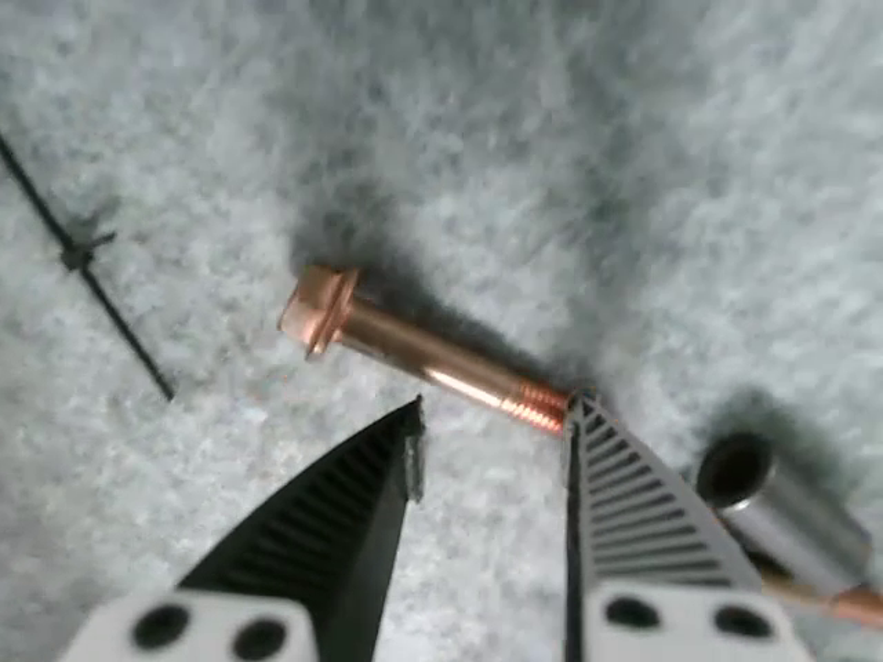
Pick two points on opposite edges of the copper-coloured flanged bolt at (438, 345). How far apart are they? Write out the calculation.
Physical size ≈ 5.1 cm
Endpoints: (291, 296), (545, 382)
Apparent size = √((545 - 291)² + (382 - 296)²) = 268 px
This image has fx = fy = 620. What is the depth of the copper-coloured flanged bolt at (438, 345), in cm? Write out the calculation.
Distance from the camera = focal length · physical size / apparent size = 620 · 5.1 / 268 = 11.8 cm
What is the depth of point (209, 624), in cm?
7.3
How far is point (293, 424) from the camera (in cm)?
13.3
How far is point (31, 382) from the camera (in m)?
0.136
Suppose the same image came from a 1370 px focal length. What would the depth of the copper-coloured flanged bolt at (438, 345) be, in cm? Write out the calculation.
Distance from the camera = focal length · physical size / apparent size = 1370 · 5.1 / 268 = 26.1 cm
